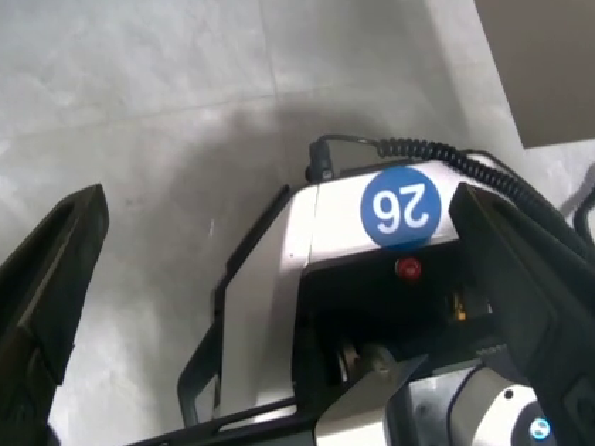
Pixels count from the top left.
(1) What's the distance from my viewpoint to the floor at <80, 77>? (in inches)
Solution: 26.2 inches.
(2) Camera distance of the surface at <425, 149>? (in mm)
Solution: 552 millimeters.
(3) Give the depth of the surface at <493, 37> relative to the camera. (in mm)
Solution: 689 millimeters.
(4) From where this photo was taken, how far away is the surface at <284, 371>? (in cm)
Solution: 54.5 centimeters.
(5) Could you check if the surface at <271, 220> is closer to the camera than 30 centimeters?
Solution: Nope.
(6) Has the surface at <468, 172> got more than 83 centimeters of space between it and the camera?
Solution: Nope.
